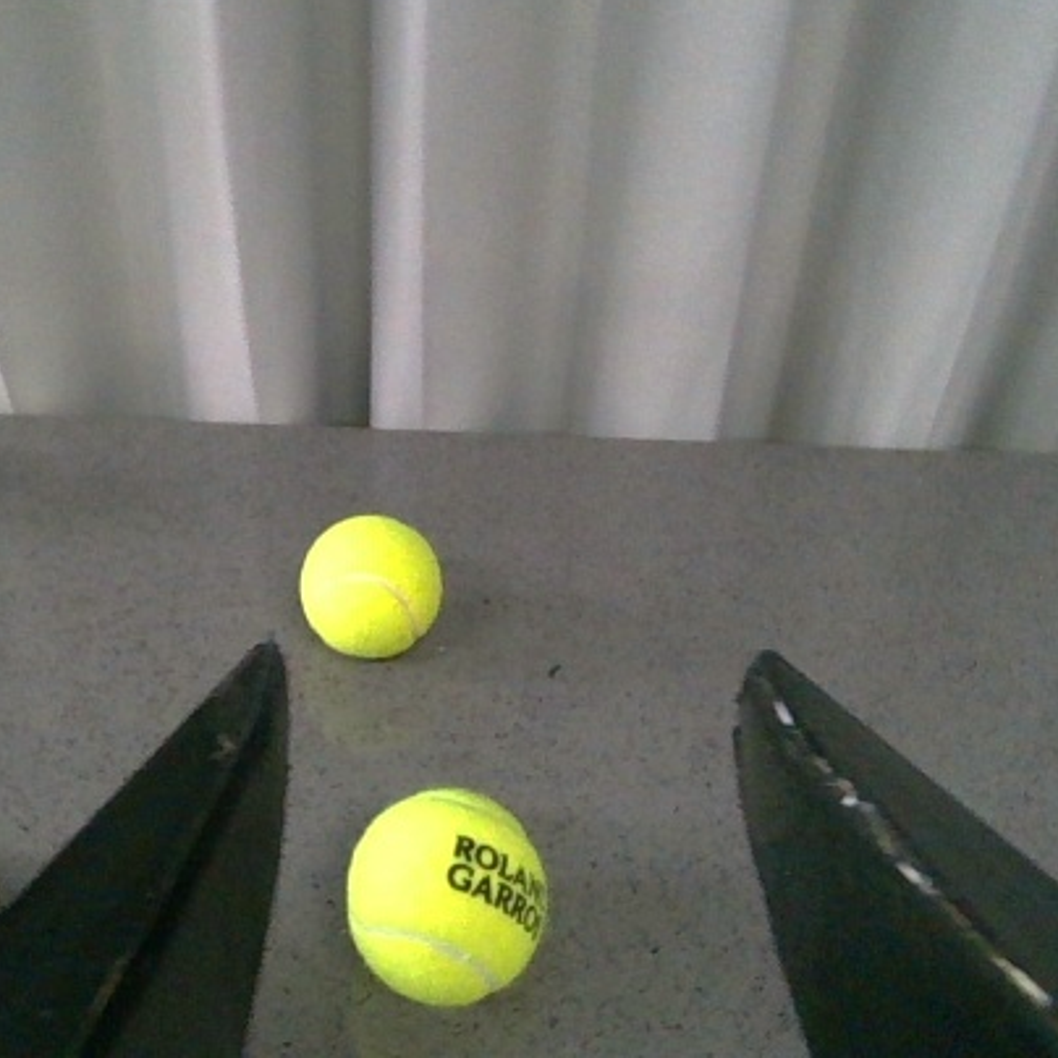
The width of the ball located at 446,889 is 6.5 cm.
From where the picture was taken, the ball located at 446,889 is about 33.0 cm away.
